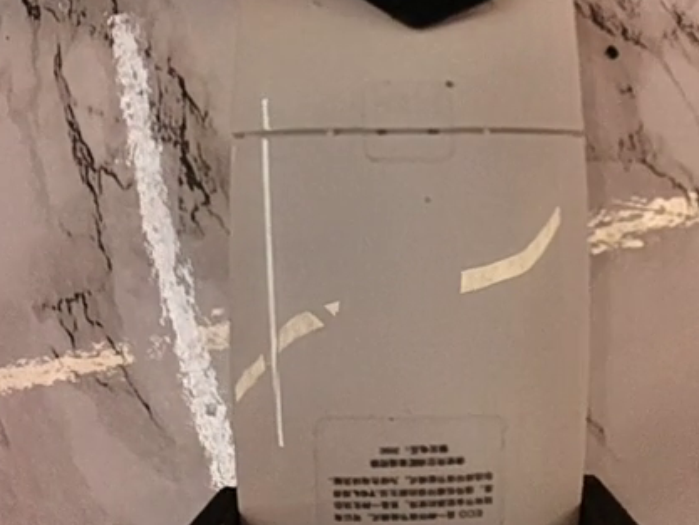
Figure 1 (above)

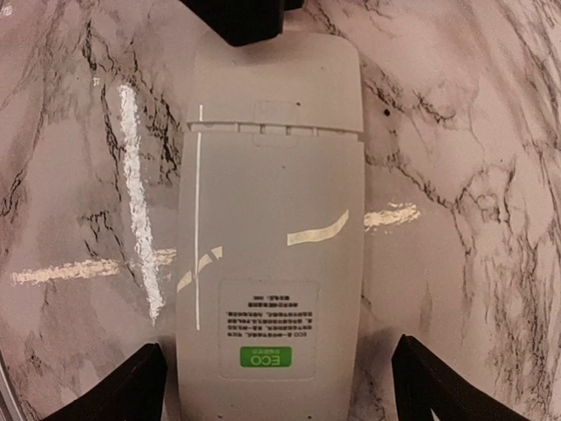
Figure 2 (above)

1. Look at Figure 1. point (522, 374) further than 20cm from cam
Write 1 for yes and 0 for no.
0
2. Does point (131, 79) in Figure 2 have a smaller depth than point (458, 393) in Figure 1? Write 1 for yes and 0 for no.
0
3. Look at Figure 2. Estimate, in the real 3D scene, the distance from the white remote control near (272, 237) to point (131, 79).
~8.2cm
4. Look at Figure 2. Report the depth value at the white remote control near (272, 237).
~9.0cm
